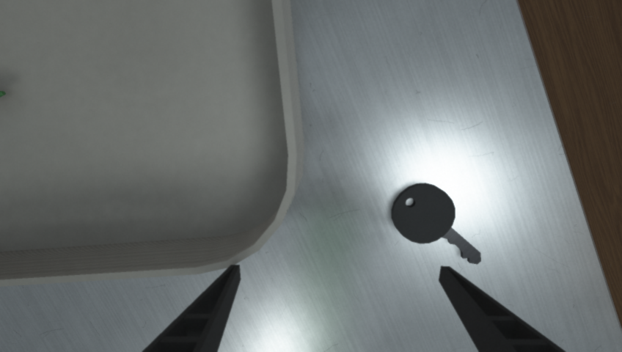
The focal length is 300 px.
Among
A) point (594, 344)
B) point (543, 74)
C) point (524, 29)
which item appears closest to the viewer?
point (524, 29)

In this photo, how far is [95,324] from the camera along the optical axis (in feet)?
0.494

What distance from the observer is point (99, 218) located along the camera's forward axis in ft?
0.451

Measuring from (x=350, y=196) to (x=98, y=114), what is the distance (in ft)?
0.375

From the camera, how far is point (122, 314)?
14.9 centimetres

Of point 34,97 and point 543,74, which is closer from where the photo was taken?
point 34,97

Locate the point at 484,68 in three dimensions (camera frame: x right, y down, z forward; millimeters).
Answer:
(69, -43, 120)

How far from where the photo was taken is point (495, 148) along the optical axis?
0.125m

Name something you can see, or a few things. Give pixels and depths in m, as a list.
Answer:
- key (430, 218): 0.129 m

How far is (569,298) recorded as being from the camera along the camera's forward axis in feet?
0.441

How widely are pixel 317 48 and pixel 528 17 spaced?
117.3cm

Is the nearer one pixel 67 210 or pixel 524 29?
pixel 524 29

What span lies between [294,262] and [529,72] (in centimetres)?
12.6

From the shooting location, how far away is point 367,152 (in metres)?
0.129

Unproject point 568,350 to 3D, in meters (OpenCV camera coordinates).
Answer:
(0.119, 0.080, 0.139)

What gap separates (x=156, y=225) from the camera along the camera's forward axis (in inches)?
5.37

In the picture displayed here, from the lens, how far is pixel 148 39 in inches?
4.84

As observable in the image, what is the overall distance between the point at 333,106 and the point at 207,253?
78mm
